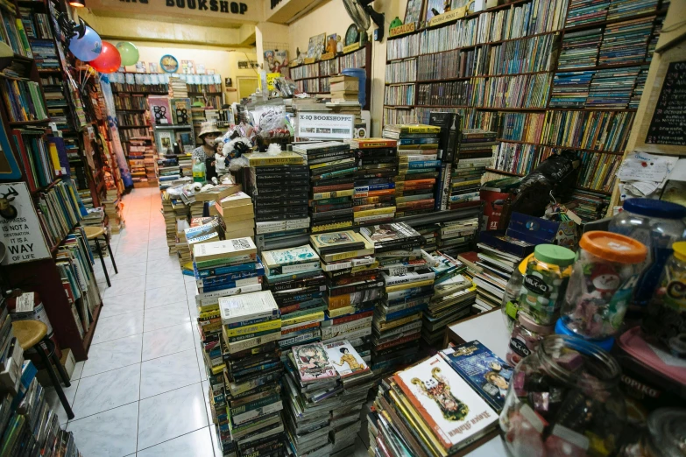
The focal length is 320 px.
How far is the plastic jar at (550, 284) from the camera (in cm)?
100.4
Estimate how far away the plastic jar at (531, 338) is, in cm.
105.5
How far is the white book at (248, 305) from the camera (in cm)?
147.5
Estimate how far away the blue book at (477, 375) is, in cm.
111.9
